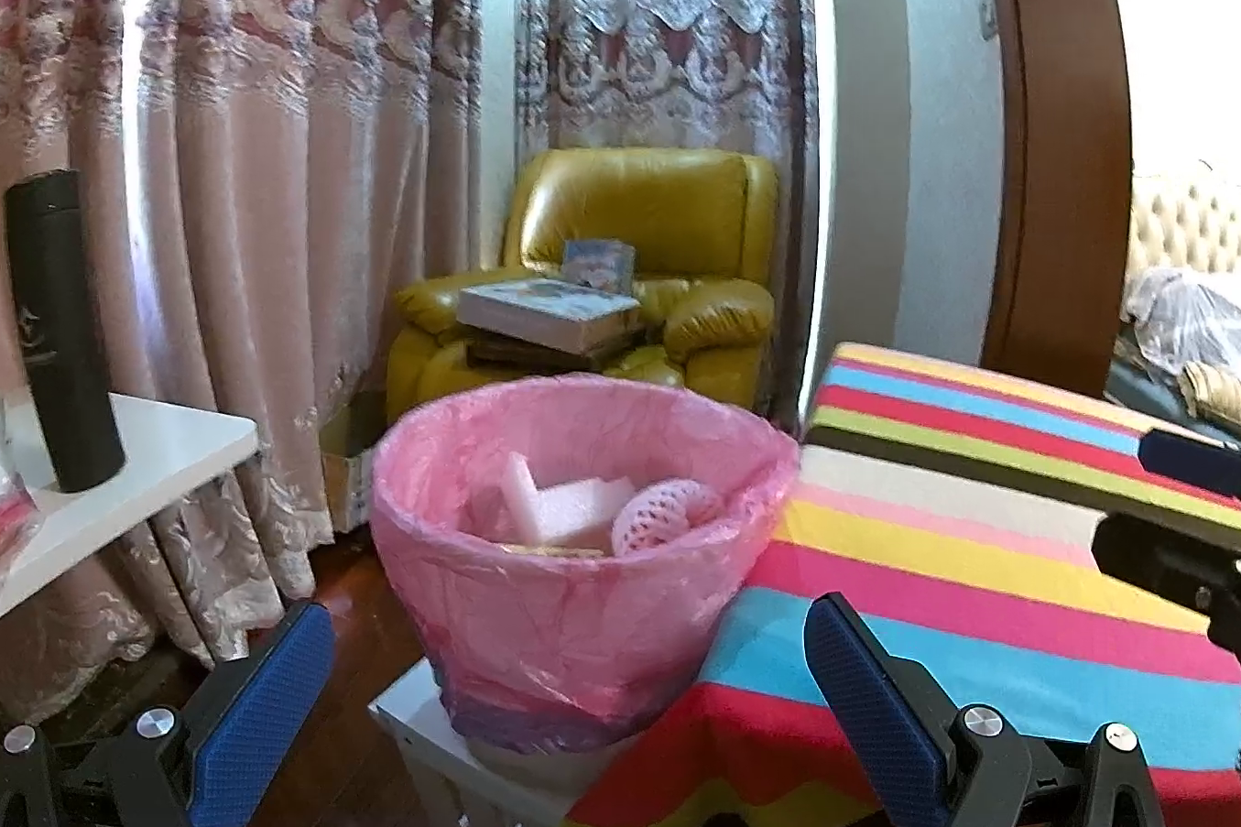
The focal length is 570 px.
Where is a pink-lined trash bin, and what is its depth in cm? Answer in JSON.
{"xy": [549, 652], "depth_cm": 22.5}
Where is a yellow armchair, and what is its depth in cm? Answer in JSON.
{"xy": [696, 214], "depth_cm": 152.5}
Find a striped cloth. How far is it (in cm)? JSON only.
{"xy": [742, 801], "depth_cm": 19.9}
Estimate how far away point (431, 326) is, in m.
1.283
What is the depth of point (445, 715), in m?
0.390
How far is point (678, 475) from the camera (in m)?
0.398
